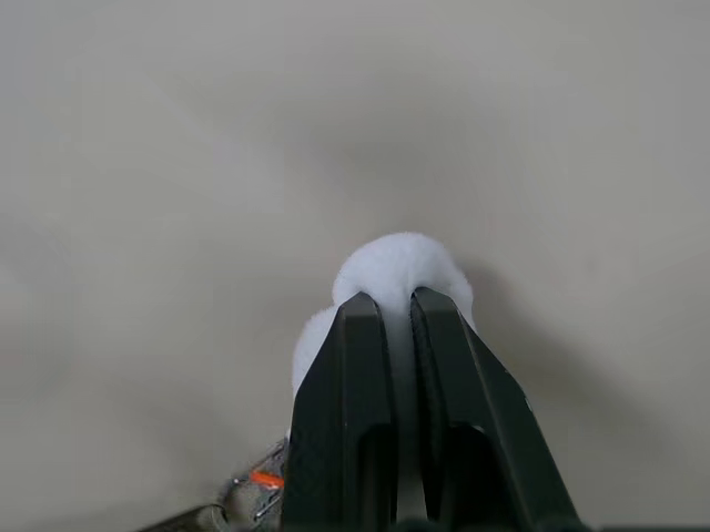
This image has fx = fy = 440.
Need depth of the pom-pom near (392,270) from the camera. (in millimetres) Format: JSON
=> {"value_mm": 89}
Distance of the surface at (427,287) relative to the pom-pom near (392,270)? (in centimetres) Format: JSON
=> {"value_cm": 0.8}
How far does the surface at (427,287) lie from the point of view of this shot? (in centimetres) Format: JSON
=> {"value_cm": 8.8}
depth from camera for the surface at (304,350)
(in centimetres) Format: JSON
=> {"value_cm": 10.9}
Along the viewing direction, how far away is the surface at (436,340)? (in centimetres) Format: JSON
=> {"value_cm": 7.0}
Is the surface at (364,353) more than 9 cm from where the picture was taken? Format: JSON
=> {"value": false}
